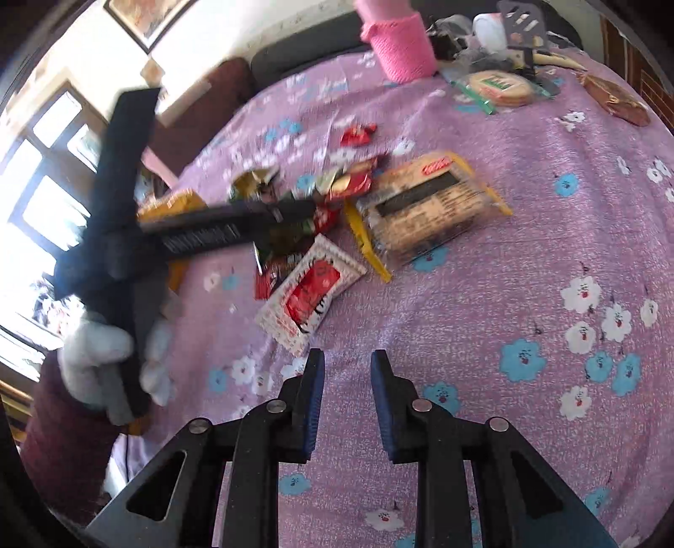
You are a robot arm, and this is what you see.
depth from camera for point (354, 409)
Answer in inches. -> 5.3 inches
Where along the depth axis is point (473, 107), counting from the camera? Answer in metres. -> 0.194 metres
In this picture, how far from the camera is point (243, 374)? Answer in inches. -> 6.9 inches
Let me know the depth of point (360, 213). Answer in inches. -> 6.7 inches
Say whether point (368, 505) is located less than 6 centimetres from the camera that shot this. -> no
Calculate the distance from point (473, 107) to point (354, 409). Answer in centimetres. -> 29.2 centimetres
